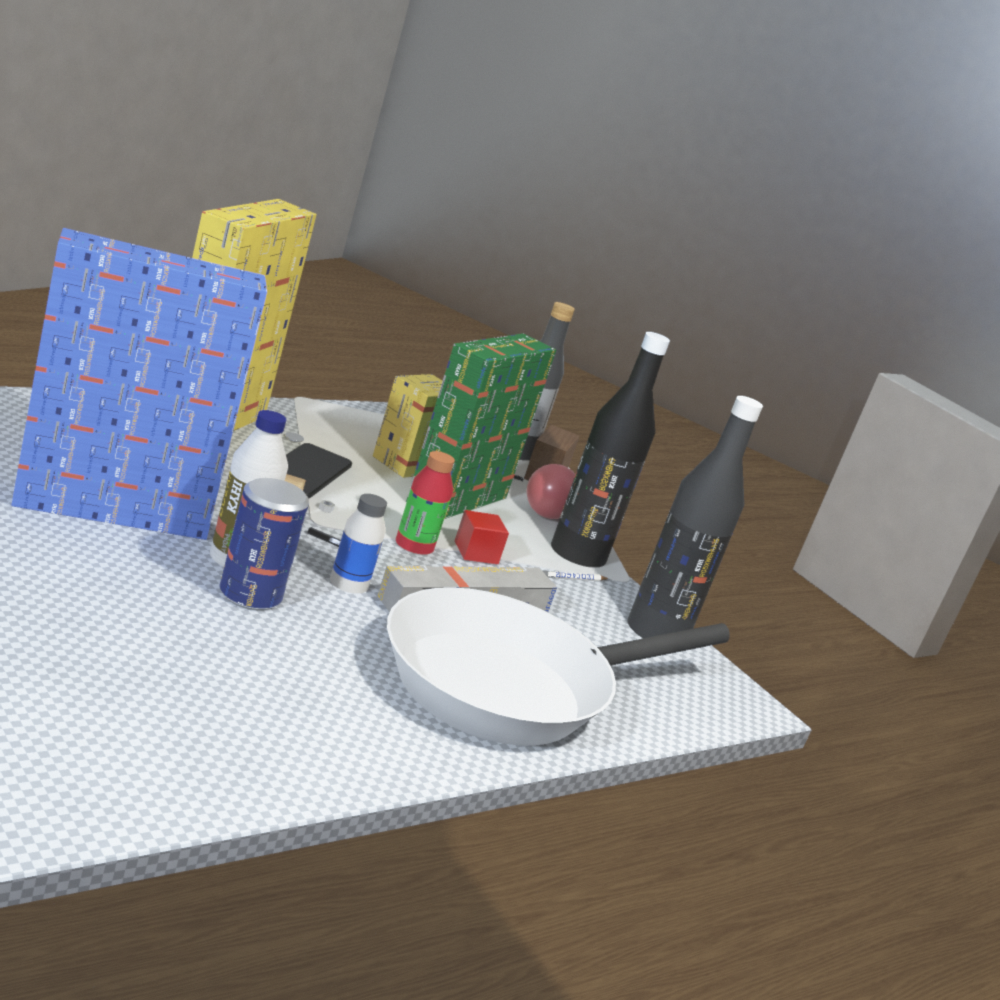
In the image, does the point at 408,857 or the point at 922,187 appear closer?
the point at 408,857

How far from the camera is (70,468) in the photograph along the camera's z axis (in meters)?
1.399

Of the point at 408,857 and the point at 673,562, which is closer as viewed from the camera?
the point at 673,562

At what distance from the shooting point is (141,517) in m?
1.439

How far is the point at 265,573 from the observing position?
1.345 meters

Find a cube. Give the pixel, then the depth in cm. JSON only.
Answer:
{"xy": [481, 537], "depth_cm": 160.3}

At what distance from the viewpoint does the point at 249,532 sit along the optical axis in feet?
4.359

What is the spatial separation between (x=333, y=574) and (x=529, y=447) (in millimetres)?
572

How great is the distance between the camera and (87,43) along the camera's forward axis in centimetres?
411.9

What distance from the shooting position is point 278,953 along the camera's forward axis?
6.844 feet

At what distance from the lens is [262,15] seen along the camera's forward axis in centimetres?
474.0

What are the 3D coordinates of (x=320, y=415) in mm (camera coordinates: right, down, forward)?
(-252, -119, 1889)

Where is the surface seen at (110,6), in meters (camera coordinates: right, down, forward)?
(-1.196, -1.515, 4.131)

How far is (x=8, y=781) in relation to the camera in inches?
40.51

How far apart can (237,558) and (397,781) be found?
0.998 ft

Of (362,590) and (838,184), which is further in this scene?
(838,184)

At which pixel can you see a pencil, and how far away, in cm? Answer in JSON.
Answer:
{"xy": [574, 576], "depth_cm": 165.5}

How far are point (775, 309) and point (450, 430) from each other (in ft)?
11.749

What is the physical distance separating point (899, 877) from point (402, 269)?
3.651 metres
